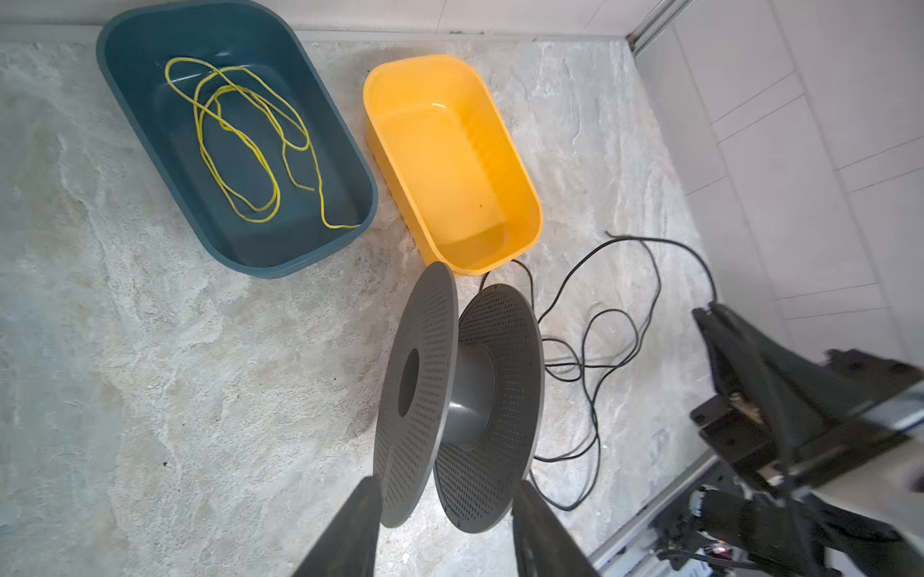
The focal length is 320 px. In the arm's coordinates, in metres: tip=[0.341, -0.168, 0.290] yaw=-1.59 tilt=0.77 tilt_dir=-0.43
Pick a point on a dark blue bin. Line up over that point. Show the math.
Dark blue bin: pixel (229, 32)
Where the gripper would land: (349, 417)
Gap right in the picture ~ -0.142 m
Gap up in the picture ~ 0.355 m
Picture right, in the arm's axes = (cos(yaw), sin(yaw)) = (cos(-1.59), sin(-1.59)) = (-0.019, -1.000)
Picture up, in the arm's axes = (-sin(yaw), cos(yaw)) = (1.000, -0.019)
Move = gap right * picture right + gap up * picture up = -0.142 * (-0.019, -1.000) + 0.355 * (1.000, -0.019) = (0.358, 0.135) m
Target = tip + move = (0.341, -0.168) + (0.358, 0.135) = (0.699, -0.033) m
Distance to move = sqrt(0.358**2 + 0.135**2) = 0.383 m
Lined up before moving (within 0.02 m)? 0.383 >= 0.02, so no
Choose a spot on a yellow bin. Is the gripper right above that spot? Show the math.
Yellow bin: pixel (447, 159)
Where the gripper would land: (349, 417)
Gap right in the picture ~ 0.109 m
Gap up in the picture ~ 0.312 m
Picture right, in the arm's axes = (cos(yaw), sin(yaw)) = (cos(-1.59), sin(-1.59)) = (-0.019, -1.000)
Picture up, in the arm's axes = (-sin(yaw), cos(yaw)) = (1.000, -0.019)
Move = gap right * picture right + gap up * picture up = 0.109 * (-0.019, -1.000) + 0.312 * (1.000, -0.019) = (0.310, -0.115) m
Target = tip + move = (0.341, -0.168) + (0.310, -0.115) = (0.651, -0.283) m
Distance to move = sqrt(0.310**2 + (-0.115)**2) = 0.331 m
Lined up (within 0.02 m)? 0.331 >= 0.02, so no
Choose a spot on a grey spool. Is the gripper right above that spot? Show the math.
Grey spool: pixel (460, 405)
Where the gripper would land: (349, 417)
Gap right in the picture ~ 0.065 m
Gap up in the picture ~ 0.015 m
Picture right, in the arm's axes = (cos(yaw), sin(yaw)) = (cos(-1.59), sin(-1.59)) = (-0.019, -1.000)
Picture up, in the arm's axes = (-sin(yaw), cos(yaw)) = (1.000, -0.019)
Move = gap right * picture right + gap up * picture up = 0.065 * (-0.019, -1.000) + 0.015 * (1.000, -0.019) = (0.014, -0.065) m
Target = tip + move = (0.341, -0.168) + (0.014, -0.065) = (0.355, -0.233) m
Distance to move = sqrt(0.014**2 + (-0.065)**2) = 0.066 m
Lined up (within 0.02 m)? 0.066 >= 0.02, so no
